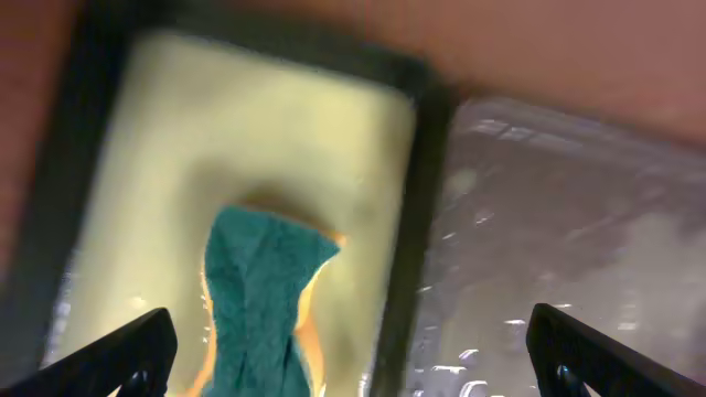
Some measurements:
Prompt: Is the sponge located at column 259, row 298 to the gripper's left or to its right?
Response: left

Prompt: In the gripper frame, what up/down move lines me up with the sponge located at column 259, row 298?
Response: 0.049 m down

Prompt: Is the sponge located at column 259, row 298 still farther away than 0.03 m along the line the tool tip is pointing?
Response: Yep

